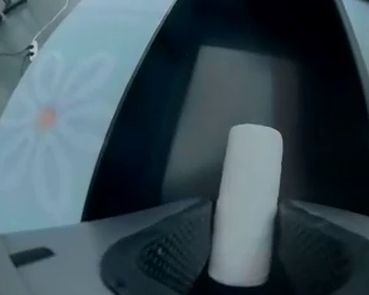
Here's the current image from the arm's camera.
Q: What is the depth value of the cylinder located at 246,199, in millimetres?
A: 96 mm
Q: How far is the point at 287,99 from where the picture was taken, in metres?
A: 0.137 m
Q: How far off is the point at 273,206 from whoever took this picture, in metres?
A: 0.094 m
